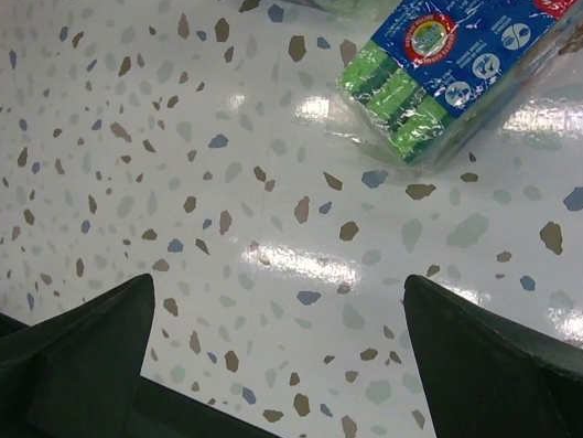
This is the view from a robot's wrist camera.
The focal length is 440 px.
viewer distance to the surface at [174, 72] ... 37.5 cm
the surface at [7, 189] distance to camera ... 49.8 cm
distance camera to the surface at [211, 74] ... 35.9 cm
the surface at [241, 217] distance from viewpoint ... 35.4 cm
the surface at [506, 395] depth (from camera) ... 8.2 cm
